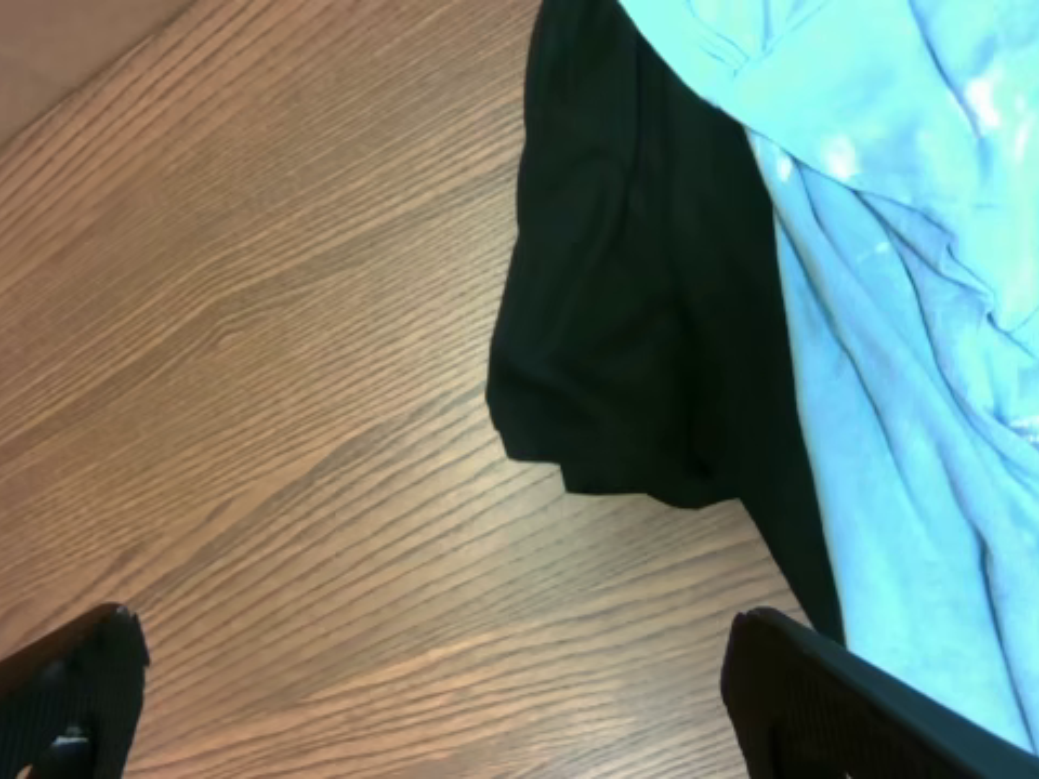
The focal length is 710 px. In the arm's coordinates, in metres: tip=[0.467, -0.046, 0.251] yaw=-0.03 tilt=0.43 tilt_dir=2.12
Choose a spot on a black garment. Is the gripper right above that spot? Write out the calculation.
Black garment: at (639, 371)
Going straight down, the gripper lands at: (562, 427)
Offset right in the image: about 0.033 m
Offset up in the image: about 0.027 m
Image right, in the arm's axes = (cos(yaw), sin(yaw)) = (cos(-0.03), sin(-0.03)) = (1.000, -0.030)
Image up, in the arm's axes = (-sin(yaw), cos(yaw)) = (0.030, 1.000)
Move = offset right * image right + offset up * image up = 0.033 * (1.000, -0.030) + 0.027 * (0.030, 1.000) = (0.034, 0.026) m
Goal = tip + move = (0.467, -0.046) + (0.034, 0.026) = (0.501, -0.020) m
Length of the move = sqrt(0.034^2 + 0.026^2) = 0.043 m
Lined up (within 0.02 m)? 0.043 >= 0.02, so no
